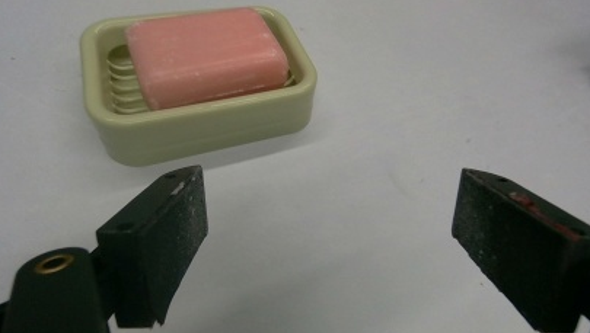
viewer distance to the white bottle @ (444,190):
Not in frame
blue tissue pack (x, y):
Not found
